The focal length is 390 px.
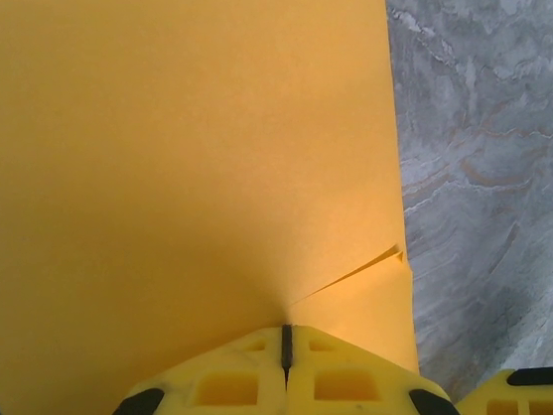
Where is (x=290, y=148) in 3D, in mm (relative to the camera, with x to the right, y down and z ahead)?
(3, -13, 85)

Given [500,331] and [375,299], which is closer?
[375,299]

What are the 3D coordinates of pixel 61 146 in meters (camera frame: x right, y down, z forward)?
(-0.034, -0.010, 0.062)

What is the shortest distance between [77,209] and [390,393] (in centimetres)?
5.9

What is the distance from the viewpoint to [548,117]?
0.503ft

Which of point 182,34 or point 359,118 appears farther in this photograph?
point 359,118

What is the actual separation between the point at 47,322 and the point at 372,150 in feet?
0.261

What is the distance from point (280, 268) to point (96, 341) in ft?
0.131

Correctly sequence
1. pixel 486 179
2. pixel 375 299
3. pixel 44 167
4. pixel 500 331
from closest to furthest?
1. pixel 44 167
2. pixel 375 299
3. pixel 486 179
4. pixel 500 331

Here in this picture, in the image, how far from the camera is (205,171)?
0.247 ft

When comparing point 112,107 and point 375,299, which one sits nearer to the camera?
point 112,107

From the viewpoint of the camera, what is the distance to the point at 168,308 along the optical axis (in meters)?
0.077

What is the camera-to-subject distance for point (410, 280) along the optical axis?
4.74 inches

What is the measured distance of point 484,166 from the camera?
133 mm

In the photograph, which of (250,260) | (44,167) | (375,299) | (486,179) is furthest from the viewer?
(486,179)

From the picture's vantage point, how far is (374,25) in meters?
0.093

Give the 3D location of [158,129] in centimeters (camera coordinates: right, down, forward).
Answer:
(-2.1, -1.4, 6.9)

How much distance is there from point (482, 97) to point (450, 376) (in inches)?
3.98

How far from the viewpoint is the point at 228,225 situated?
0.080 meters

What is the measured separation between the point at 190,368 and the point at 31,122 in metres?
0.048

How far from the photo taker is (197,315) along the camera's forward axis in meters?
0.080

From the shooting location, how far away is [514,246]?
0.511ft
